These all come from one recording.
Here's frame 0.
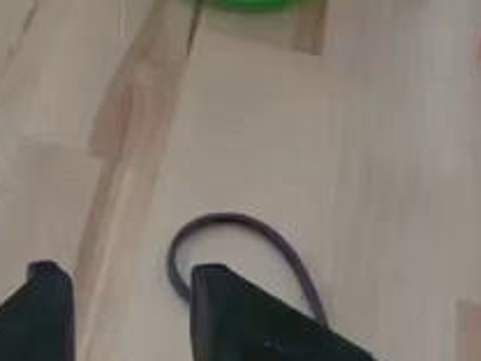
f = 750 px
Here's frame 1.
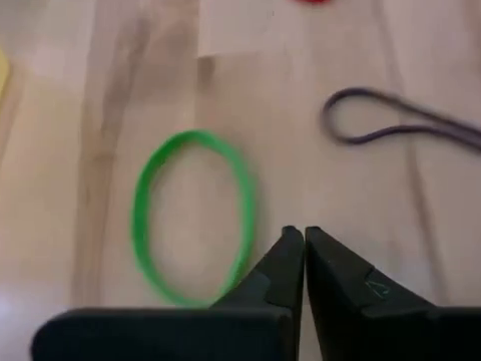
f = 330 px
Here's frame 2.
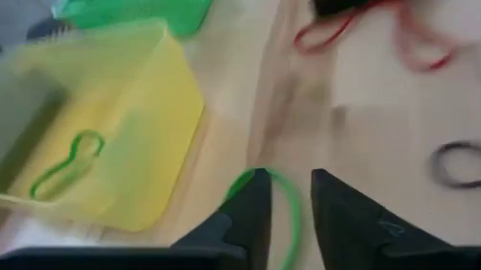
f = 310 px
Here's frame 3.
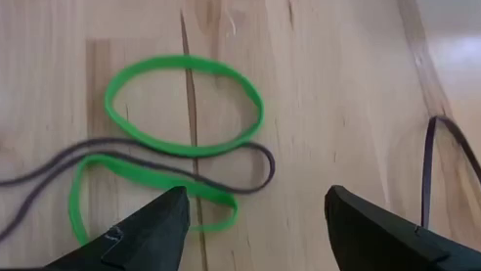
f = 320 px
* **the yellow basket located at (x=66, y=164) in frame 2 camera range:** 26 centimetres
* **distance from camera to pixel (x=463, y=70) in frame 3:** 18 centimetres
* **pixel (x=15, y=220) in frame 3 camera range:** 12 centimetres
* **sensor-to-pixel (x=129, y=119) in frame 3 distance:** 14 centimetres
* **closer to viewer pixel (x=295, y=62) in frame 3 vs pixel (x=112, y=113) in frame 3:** Pixel (x=112, y=113) in frame 3
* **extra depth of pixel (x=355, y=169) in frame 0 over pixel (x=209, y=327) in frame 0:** 15 centimetres
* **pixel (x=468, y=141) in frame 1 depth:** 11 centimetres
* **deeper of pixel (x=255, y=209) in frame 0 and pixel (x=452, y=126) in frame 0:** Pixel (x=452, y=126) in frame 0
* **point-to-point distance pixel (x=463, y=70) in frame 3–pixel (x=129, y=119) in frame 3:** 18 centimetres
